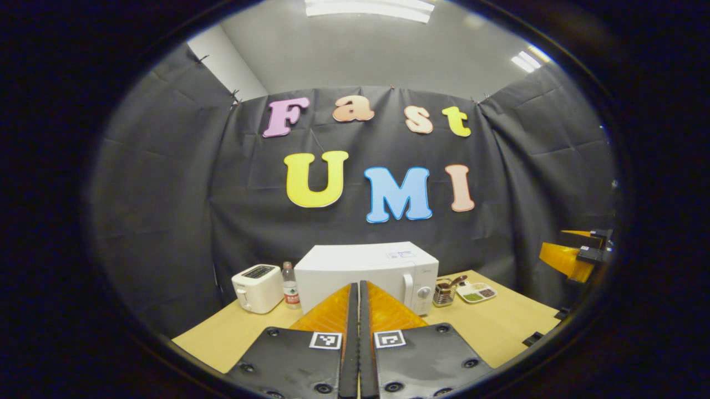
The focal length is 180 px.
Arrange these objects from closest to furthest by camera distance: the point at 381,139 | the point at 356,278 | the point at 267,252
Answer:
the point at 356,278, the point at 267,252, the point at 381,139

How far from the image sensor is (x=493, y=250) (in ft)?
2.747

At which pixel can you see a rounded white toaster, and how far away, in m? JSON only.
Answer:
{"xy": [256, 287], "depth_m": 0.485}

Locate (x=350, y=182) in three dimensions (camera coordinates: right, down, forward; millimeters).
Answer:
(-21, -120, 919)

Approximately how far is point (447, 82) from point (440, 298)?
264.0cm

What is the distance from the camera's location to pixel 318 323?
8.1cm

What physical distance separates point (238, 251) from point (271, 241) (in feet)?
0.756

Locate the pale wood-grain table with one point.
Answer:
[499,327]

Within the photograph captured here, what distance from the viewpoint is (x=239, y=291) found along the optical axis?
1.511ft

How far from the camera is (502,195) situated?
0.907 metres

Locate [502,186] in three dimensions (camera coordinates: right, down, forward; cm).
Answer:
(102.9, -12.6, 91.8)

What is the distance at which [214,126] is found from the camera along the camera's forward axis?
78.8cm

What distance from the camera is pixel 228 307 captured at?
46.4 centimetres

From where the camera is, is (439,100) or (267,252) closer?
(267,252)

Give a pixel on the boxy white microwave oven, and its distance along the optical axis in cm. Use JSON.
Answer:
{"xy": [366, 271], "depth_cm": 46.2}

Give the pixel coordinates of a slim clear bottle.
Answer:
(289, 286)

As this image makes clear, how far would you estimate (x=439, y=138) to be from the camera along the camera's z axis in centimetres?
99.7

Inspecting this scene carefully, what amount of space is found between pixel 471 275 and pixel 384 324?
3.169 feet

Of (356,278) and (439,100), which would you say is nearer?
(356,278)

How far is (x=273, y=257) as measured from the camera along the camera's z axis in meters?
0.827

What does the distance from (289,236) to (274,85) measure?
2754 mm
